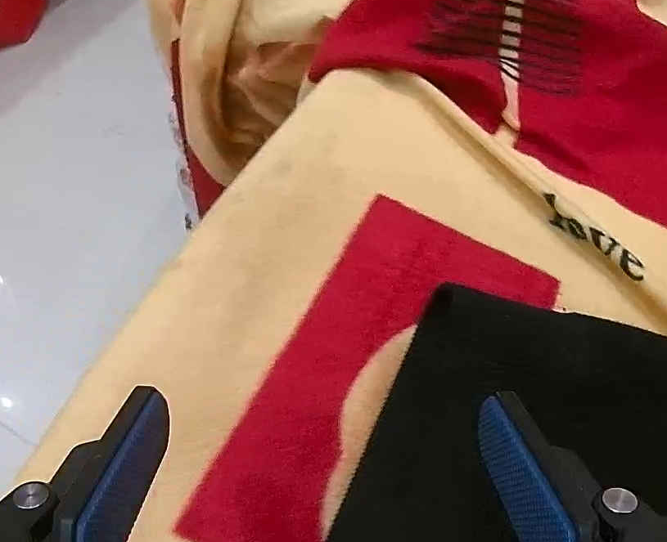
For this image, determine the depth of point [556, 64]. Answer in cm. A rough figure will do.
27 cm
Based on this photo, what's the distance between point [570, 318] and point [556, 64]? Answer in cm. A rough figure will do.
19 cm
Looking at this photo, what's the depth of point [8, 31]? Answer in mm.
1101 mm
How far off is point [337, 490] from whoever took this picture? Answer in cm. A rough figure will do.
15 cm
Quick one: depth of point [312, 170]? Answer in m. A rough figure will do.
0.22 m
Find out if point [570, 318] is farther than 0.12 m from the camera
Yes
